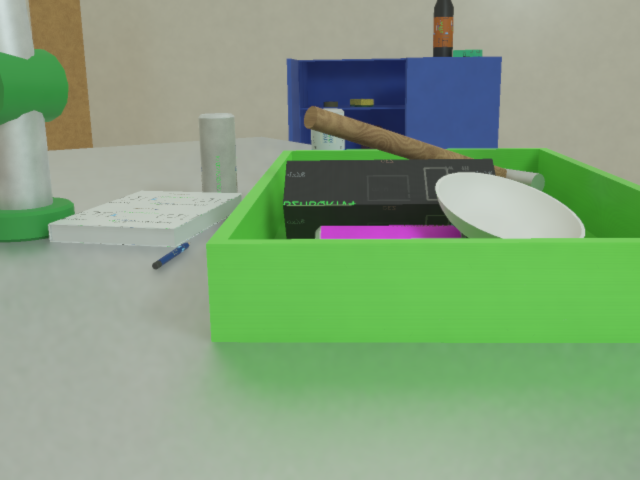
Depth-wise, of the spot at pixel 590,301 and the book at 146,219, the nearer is the spot at pixel 590,301.
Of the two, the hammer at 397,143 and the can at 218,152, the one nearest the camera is the hammer.
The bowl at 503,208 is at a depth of 0.671 m.
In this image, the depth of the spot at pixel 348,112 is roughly 2.909 m.
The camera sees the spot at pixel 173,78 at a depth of 4.383 m.
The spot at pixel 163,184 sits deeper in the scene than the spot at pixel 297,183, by 0.523 m.
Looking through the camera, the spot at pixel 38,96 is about 0.836 m away.
